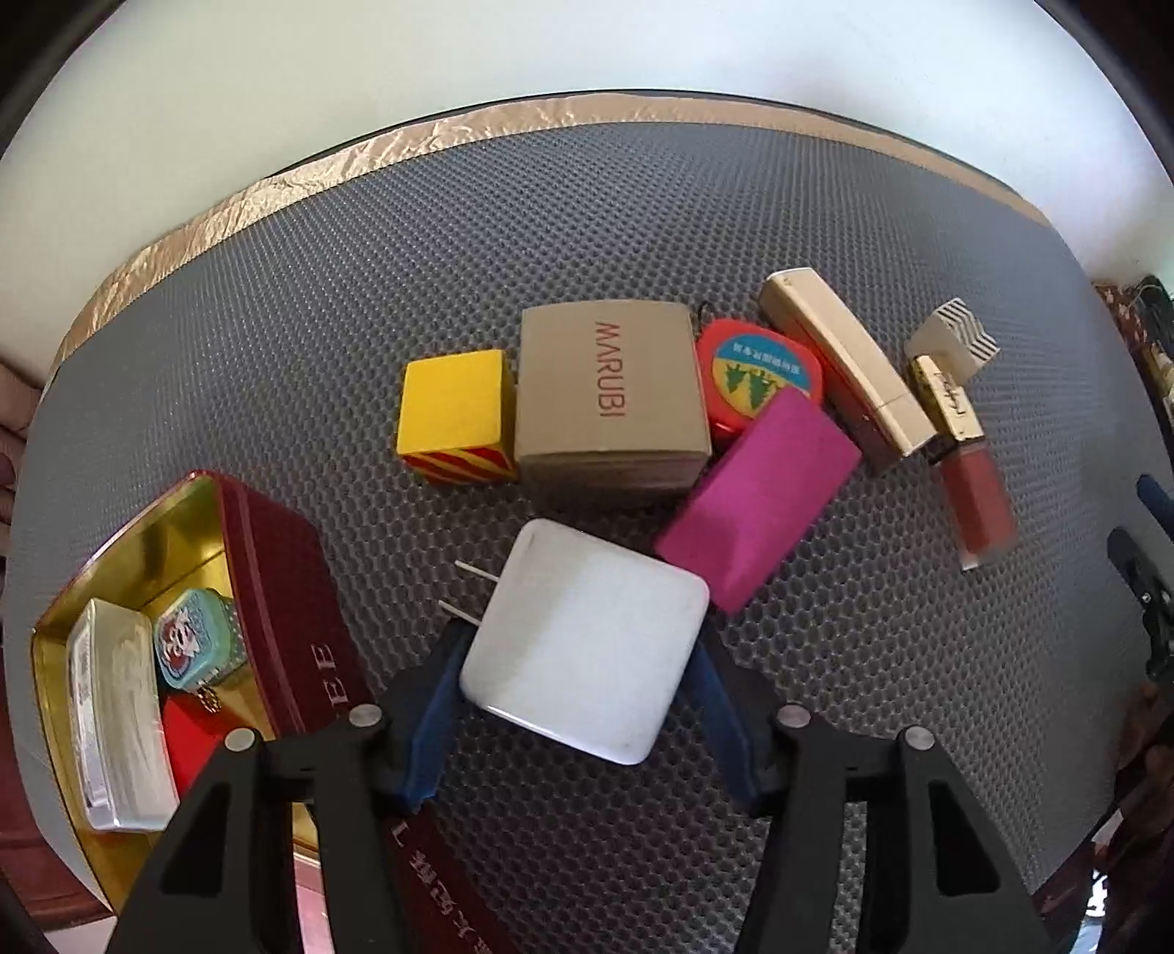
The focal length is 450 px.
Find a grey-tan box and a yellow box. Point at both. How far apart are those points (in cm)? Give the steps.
Grey-tan box: pixel (613, 425), depth ≈ 9.9 cm
Yellow box: pixel (454, 435), depth ≈ 11.5 cm
Difference in the image plane ≈ 4.1 cm
Depth difference = 11.5 − 9.9 = 1.6 cm
Distance = √(difference in the image plane² + depth difference²) = √(4.1² + 1.6²) = 4.4 cm
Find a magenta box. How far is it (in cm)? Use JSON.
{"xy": [760, 498], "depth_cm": 11.1}
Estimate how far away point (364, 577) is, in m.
0.134
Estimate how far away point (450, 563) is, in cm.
13.4
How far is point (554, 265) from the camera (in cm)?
16.6
